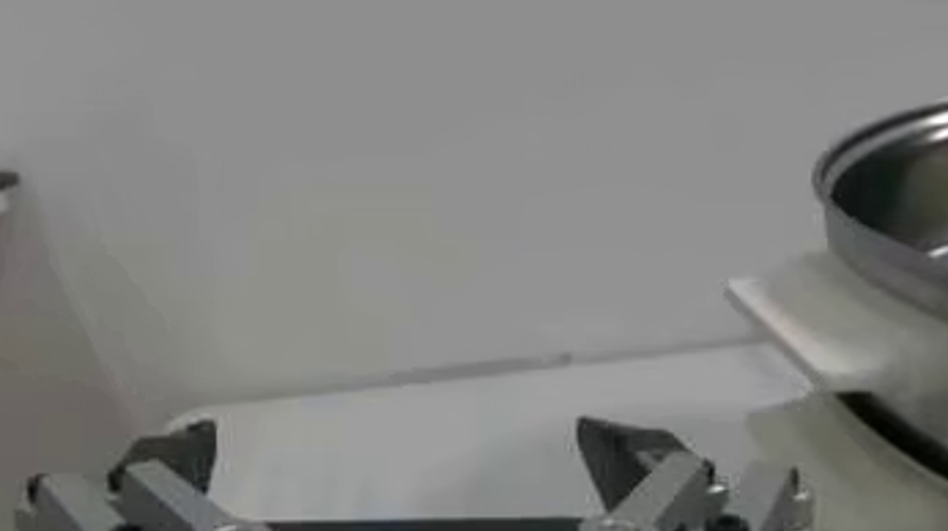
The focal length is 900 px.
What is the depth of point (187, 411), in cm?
76.7
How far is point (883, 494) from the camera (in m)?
0.30
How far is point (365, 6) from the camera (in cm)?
65.5
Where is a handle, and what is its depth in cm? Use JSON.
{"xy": [867, 343], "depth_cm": 28.1}
